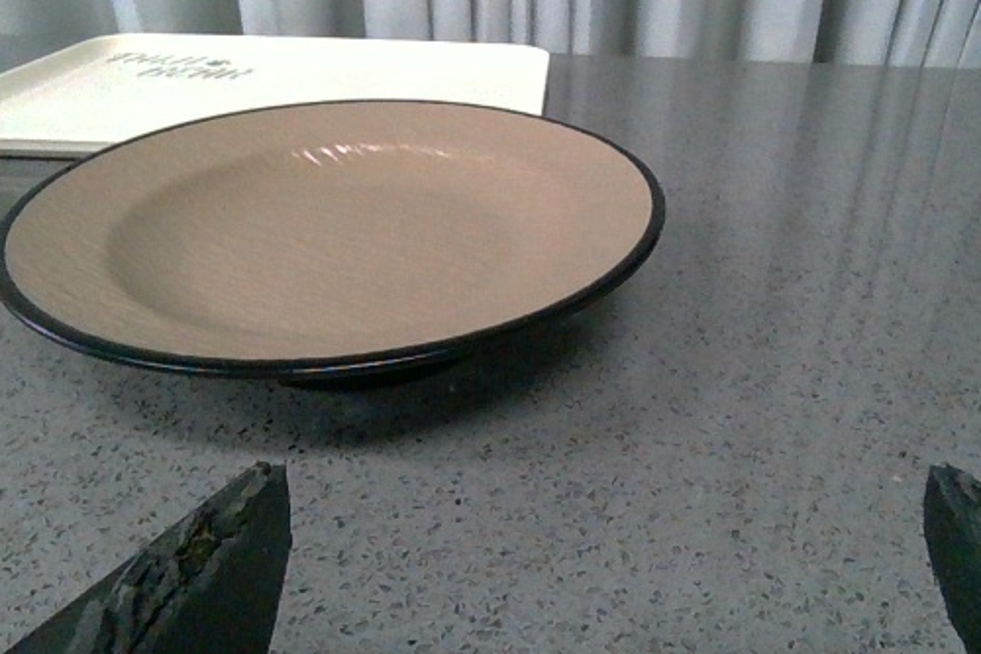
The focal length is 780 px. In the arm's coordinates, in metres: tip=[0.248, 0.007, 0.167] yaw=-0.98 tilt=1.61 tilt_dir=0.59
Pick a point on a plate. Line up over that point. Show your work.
Plate: at (314, 242)
Where the gripper would land: below the image
Gap right in the image ≈ -0.094 m
Gap up in the image ≈ 0.208 m
Image right, in the arm's axes = (cos(yaw), sin(yaw)) = (cos(-0.98), sin(-0.98)) = (0.557, -0.830)
Image up, in the arm's axes = (-sin(yaw), cos(yaw)) = (0.830, 0.557)
Move = gap right * image right + gap up * image up = -0.094 * (0.557, -0.830) + 0.208 * (0.830, 0.557) = (0.120, 0.194) m
New position = tip + move = (0.248, 0.007) + (0.120, 0.194) = (0.368, 0.201) m
Distance to move = sqrt(0.120^2 + 0.194^2) = 0.228 m
Lined up already (within 0.02 m)? 0.228 >= 0.02, so no
